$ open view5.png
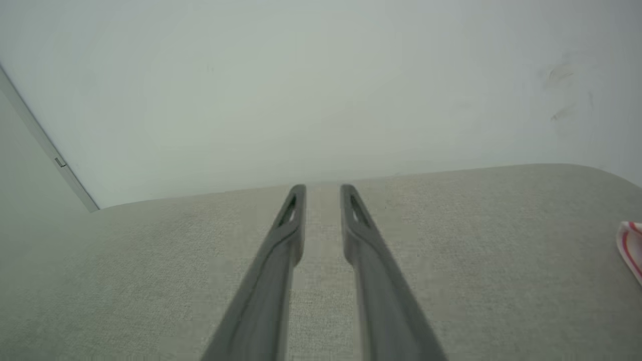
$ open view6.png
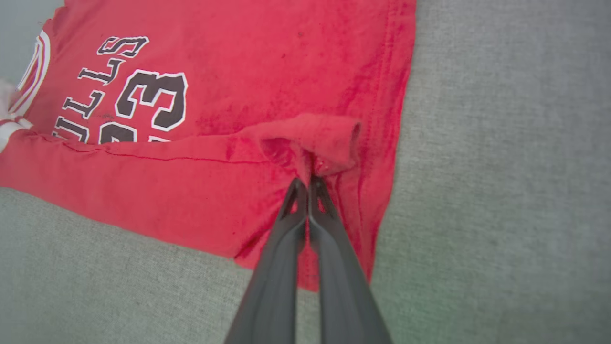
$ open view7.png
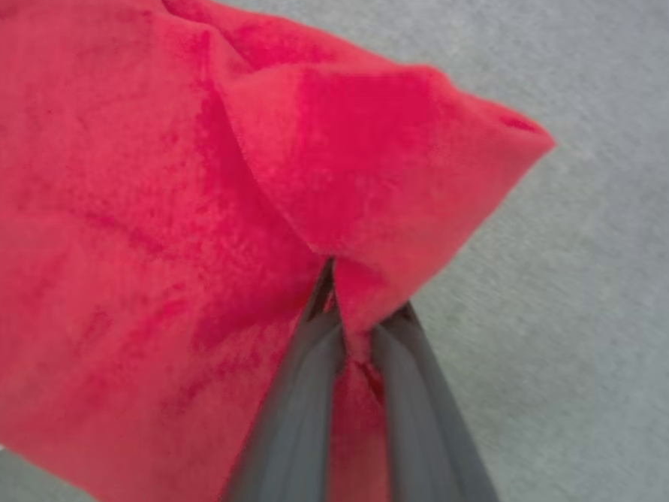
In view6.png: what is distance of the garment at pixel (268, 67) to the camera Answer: I'd say 0.158 m.
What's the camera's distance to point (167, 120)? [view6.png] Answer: I'd say 0.168 m.
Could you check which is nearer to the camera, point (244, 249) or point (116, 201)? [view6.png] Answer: Point (244, 249) is nearer.
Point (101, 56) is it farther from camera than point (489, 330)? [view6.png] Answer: yes
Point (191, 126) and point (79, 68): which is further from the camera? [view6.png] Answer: Point (79, 68) lies farther out.
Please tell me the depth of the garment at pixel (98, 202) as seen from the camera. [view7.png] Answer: Somewhere near 0.126 m.
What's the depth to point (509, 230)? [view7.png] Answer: That's 0.152 m.
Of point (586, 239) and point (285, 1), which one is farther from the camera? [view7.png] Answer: Point (586, 239).
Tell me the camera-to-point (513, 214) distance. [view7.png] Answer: I'd estimate 0.152 m.
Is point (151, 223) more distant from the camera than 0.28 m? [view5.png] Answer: yes
